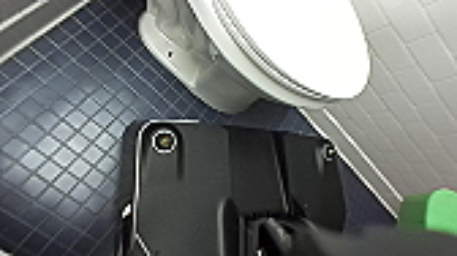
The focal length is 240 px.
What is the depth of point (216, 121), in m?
0.95
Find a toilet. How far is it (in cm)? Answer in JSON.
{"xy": [248, 50], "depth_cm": 47.7}
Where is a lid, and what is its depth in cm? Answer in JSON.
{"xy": [303, 34], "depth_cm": 54.1}
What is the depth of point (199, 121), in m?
0.92
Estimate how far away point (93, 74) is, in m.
0.78
